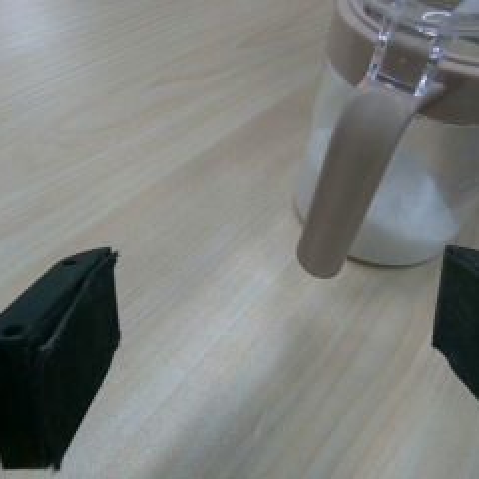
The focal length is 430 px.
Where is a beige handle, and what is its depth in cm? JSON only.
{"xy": [380, 108], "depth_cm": 11.8}
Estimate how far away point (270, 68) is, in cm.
31.0
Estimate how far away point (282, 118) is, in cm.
26.8
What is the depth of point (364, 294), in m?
0.184
